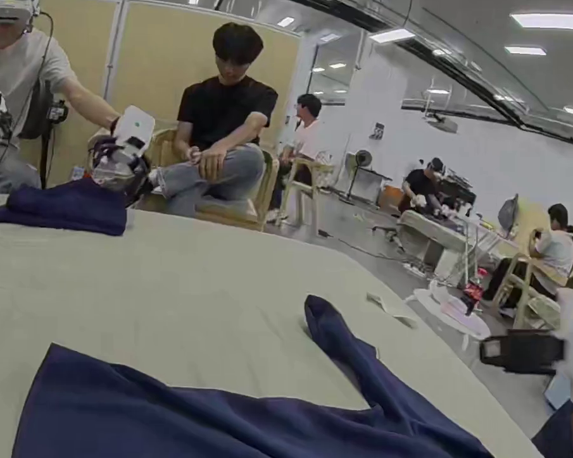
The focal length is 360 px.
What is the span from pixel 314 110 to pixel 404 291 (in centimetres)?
177.7

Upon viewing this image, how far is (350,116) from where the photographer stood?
789.0cm

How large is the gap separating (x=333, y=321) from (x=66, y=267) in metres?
0.465

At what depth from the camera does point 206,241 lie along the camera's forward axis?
89.1 centimetres

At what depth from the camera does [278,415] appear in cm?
34.8

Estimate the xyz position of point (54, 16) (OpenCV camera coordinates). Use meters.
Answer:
(-1.091, -1.250, 1.490)

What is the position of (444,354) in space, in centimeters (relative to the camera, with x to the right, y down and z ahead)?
(36.9, 25.1, 74.3)

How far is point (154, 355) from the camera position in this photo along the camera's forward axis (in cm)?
39.7

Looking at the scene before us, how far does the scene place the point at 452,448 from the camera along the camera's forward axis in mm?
393

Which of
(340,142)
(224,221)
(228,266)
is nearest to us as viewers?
(228,266)

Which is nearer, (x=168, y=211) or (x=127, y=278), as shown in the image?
(x=127, y=278)

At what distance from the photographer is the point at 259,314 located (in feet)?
1.972

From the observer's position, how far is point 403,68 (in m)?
7.954

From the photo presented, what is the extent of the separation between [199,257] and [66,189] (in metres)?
0.419

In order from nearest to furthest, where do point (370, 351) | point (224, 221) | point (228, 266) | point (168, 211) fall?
1. point (370, 351)
2. point (228, 266)
3. point (168, 211)
4. point (224, 221)

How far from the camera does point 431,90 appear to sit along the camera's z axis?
326.98 inches

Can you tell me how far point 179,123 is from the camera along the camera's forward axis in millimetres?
1692

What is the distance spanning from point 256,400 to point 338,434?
10.5 centimetres

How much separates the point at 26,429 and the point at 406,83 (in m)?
9.222

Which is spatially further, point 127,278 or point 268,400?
point 127,278

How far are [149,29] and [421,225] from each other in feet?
11.434

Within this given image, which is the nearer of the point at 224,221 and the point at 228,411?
the point at 228,411

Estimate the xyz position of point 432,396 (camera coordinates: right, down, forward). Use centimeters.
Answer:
(26.2, 25.8, 54.2)
